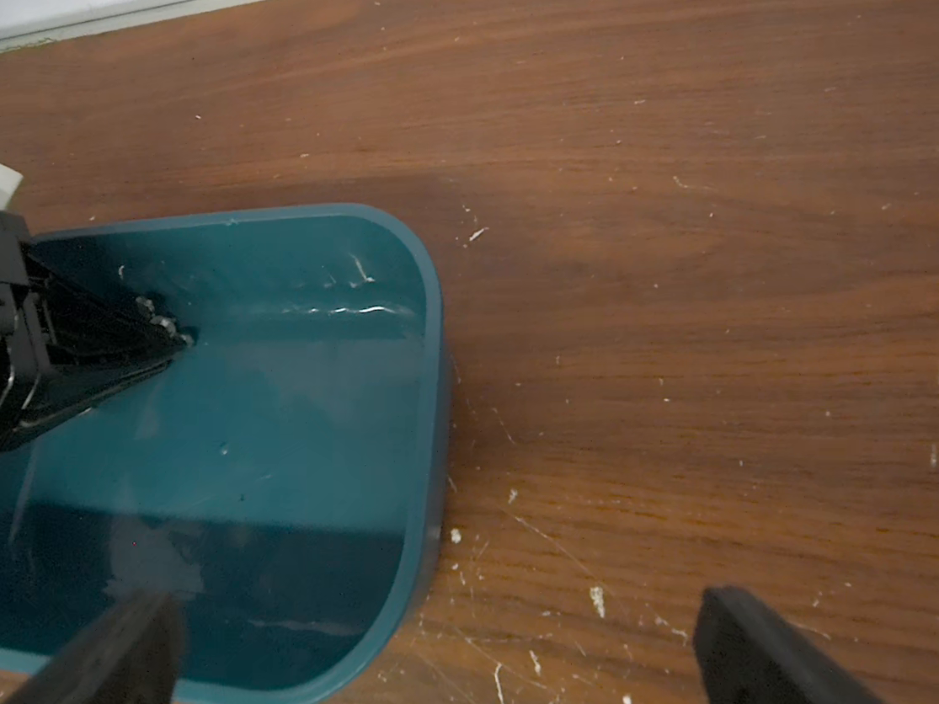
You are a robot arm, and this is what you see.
How close are the fingertips to the teal storage box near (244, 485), distance-wise? Roughly is fine.
The teal storage box is 190 mm away.
